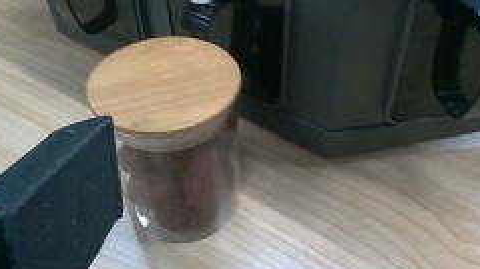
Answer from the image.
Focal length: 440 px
- width (the lid at pixel (165,85)) (centimetres): 5.6
- estimated depth of the lid at pixel (165,85) (centimetres): 16.8
